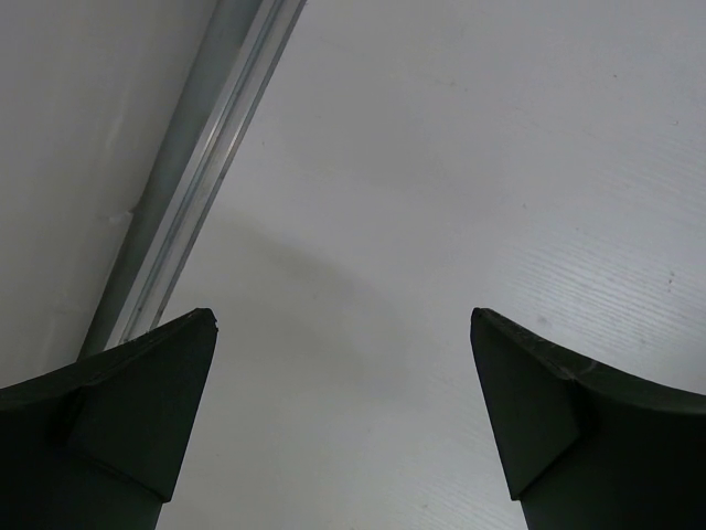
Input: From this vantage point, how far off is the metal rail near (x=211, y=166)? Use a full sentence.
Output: The estimated depth of the metal rail near (x=211, y=166) from the camera is 0.342 metres.
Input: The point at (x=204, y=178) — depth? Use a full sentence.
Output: The estimated depth of the point at (x=204, y=178) from the camera is 0.347 metres.
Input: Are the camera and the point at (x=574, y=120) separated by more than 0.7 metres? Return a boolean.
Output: False
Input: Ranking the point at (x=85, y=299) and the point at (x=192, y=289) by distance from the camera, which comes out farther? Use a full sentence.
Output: Measured from the camera, the farther of the point at (x=85, y=299) and the point at (x=192, y=289) is the point at (x=85, y=299).
